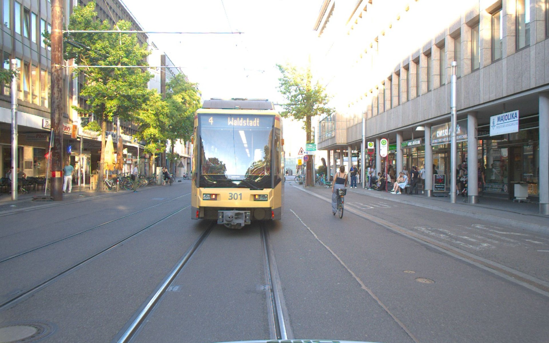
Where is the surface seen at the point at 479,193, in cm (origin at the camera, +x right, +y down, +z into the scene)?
(933, 110, 2148)

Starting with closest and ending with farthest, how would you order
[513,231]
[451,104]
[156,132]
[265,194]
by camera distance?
[265,194] → [513,231] → [451,104] → [156,132]

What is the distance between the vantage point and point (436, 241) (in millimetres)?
11057

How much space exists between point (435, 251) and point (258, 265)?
160 inches

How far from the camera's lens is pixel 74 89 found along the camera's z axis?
3467 cm

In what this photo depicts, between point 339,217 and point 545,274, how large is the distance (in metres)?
8.81

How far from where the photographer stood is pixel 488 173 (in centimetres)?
2682

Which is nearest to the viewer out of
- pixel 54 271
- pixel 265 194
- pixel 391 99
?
pixel 54 271

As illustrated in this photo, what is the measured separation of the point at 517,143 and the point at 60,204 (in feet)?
69.4

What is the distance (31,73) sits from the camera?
2939 cm

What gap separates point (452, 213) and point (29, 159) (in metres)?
24.2

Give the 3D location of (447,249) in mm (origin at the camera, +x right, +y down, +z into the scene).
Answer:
(3565, 1630, 9736)

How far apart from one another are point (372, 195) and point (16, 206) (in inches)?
741

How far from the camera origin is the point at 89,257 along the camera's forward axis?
835 cm

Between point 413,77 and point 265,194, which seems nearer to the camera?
point 265,194

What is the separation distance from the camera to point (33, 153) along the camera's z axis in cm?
2835

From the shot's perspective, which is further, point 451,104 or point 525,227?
point 451,104

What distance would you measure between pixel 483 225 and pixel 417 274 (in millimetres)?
7045

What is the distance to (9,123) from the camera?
20.8m

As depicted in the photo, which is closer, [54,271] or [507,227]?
[54,271]

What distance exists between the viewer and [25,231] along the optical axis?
1161 cm

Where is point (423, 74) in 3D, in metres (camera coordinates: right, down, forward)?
(7.91, -4.91, 25.22)

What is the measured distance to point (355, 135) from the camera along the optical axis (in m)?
41.7
